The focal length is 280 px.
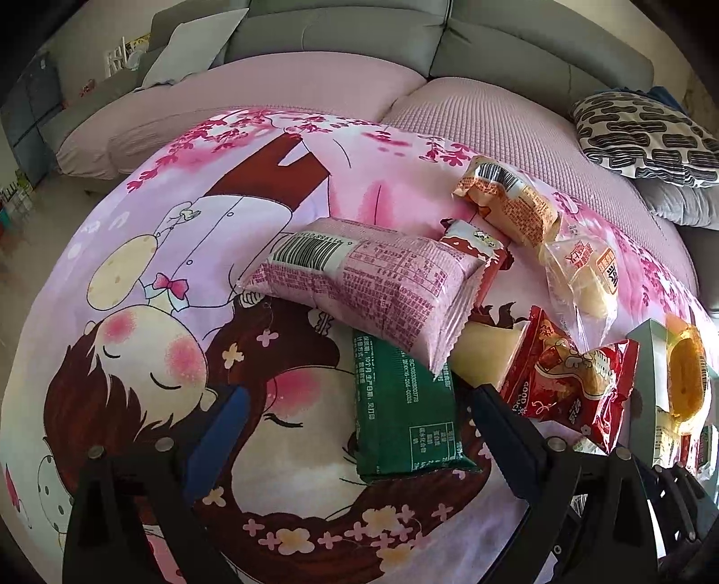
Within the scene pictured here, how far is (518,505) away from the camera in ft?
0.34

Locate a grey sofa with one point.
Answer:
(404, 35)

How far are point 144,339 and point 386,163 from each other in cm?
22.9

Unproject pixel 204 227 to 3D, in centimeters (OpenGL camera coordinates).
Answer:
(-10.4, 5.6, -16.0)

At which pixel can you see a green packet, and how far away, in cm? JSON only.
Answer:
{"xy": [404, 413], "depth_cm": 10.6}

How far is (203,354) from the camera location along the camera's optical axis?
0.13 m

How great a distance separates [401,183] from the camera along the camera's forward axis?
204mm

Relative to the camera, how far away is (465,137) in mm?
292

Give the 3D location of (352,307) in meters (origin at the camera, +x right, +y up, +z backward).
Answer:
(-0.002, 0.001, -0.106)

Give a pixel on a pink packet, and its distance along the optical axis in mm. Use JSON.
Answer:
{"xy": [369, 287], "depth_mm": 98}

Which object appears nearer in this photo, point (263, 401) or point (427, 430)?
point (427, 430)

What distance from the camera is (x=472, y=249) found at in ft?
0.50

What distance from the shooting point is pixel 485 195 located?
18.1 cm

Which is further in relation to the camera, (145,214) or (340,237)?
(145,214)

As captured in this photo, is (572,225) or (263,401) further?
(572,225)

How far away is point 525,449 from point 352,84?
59.1cm

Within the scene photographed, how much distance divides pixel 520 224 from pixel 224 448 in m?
0.22

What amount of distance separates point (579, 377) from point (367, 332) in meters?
0.11

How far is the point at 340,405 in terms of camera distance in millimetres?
130

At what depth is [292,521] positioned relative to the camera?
0.324 feet
